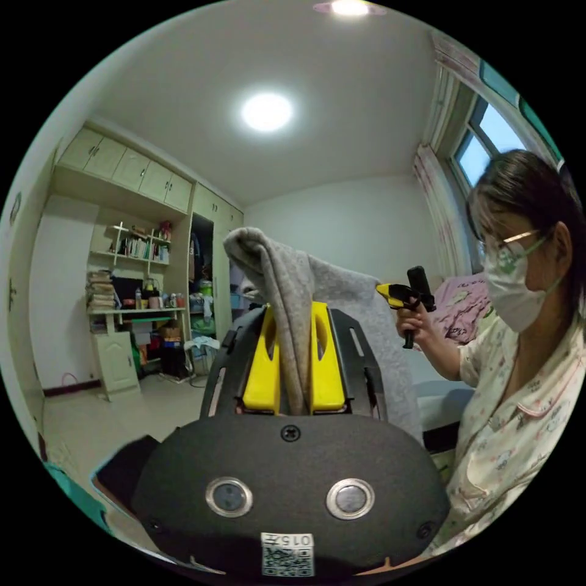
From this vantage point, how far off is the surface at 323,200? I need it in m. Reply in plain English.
It's roughly 3.54 metres from the lens.
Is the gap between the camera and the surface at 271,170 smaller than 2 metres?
No.
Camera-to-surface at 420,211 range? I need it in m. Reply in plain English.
Its depth is about 2.72 metres.
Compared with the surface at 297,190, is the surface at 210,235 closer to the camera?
Yes.
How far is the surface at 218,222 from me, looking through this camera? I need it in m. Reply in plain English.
3.37 metres from the camera.
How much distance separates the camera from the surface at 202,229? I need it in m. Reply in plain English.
Looks like 3.00 metres.
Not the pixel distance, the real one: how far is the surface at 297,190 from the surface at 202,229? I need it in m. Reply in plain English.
Roughly 2.43 metres in a straight line.
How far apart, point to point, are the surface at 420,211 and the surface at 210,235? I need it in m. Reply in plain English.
About 4.39 metres.
